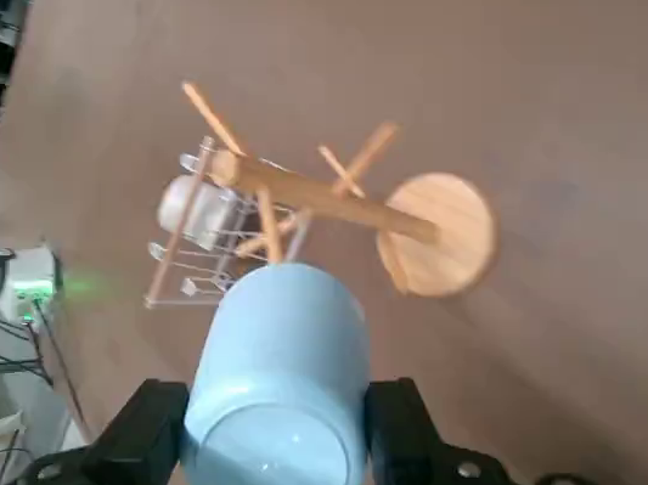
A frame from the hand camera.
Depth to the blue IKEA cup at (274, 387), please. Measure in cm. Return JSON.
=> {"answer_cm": 11.5}
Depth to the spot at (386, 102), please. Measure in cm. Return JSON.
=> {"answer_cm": 64.6}
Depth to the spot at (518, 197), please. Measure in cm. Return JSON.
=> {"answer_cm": 53.0}
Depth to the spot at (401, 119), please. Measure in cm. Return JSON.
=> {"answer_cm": 62.9}
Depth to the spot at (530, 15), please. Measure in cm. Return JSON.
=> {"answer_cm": 54.1}
